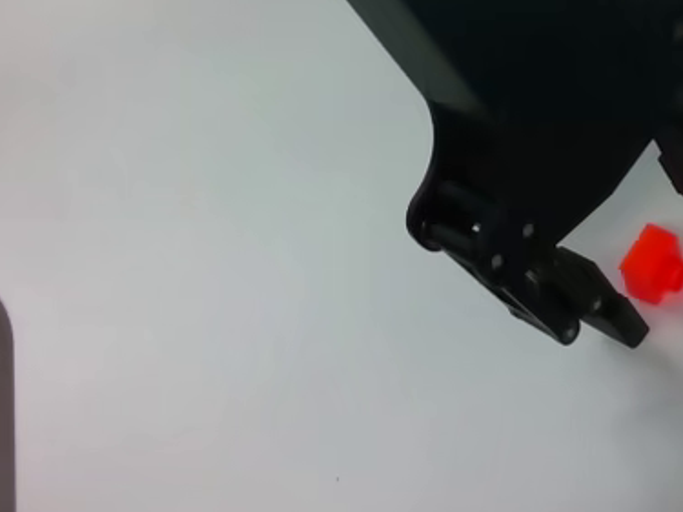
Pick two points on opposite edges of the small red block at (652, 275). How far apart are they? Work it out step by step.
Physical size ≈ 1.9 cm
Opposite edges: (638, 297), (677, 238)
Size in the image = √((677 - 638)² + (297 - 238)²) = 71 px
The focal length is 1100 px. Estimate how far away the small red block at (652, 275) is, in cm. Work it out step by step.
Distance = focal length · physical size / size in the image = 1100 · 1.9 / 71 = 29.4 cm
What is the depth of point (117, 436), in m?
0.33
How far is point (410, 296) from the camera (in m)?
0.33
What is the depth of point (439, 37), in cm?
19.2
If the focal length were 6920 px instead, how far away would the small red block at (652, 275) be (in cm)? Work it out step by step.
Distance = focal length · physical size / size in the image = 6920 · 1.9 / 71 = 185.2 cm
